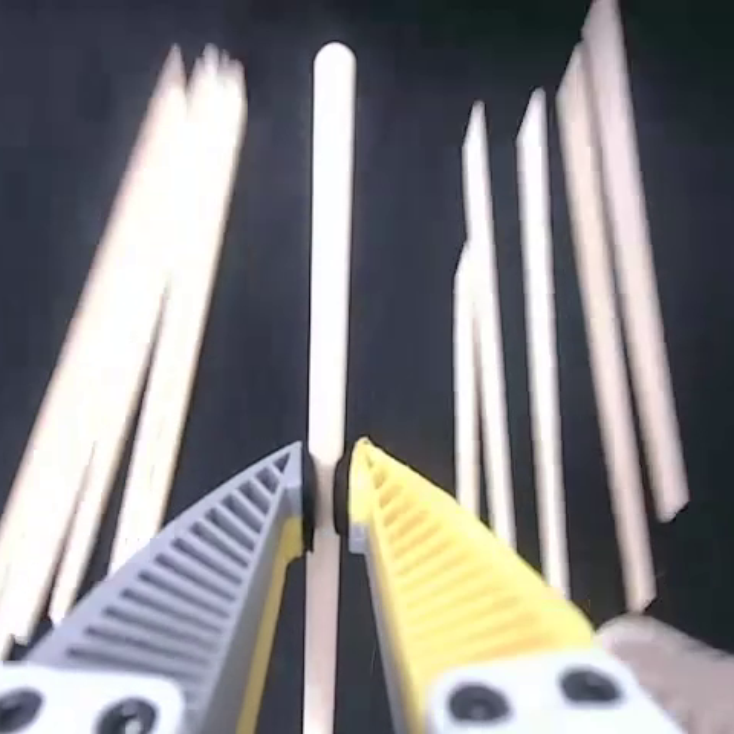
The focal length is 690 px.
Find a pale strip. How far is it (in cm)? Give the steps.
Position in the image: (595, 279)
Edges: (567, 70), (641, 608)
Size in pixels = sqrt((641 - 567)^2 + (608 - 70)^2) = 543 px
Real size ≈ 20.2 cm
Depth = focal length * real size / size in pixels = 690 * 20.2 / 543 = 25.7 cm
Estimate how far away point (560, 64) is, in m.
0.273
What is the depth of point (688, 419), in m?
0.255
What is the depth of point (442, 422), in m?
0.247
